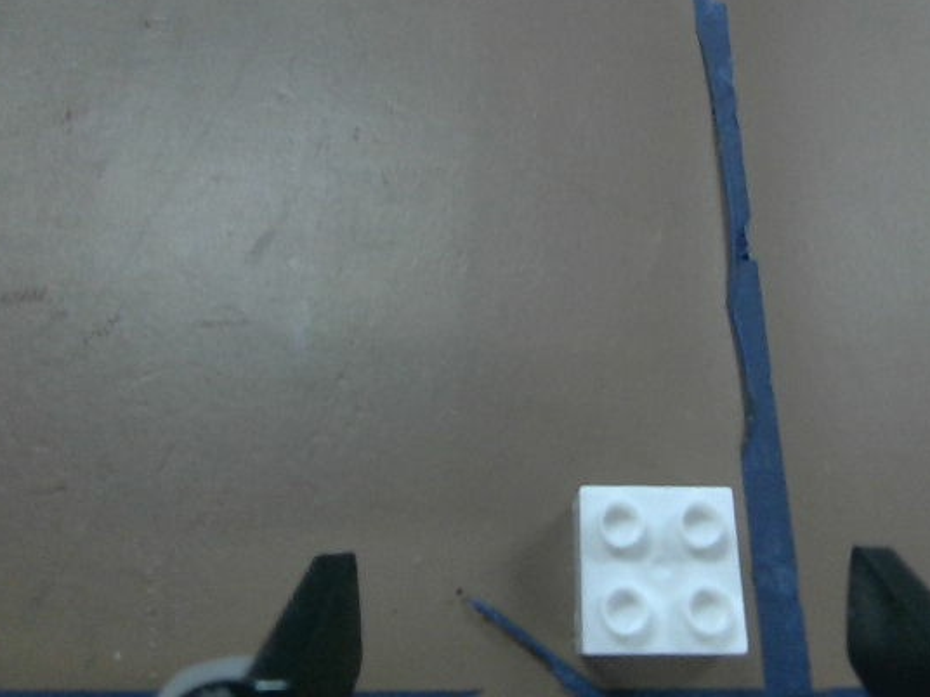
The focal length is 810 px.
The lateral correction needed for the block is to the right.
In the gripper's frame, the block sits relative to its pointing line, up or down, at 0.4 centimeters down.
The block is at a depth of 15.9 centimeters.
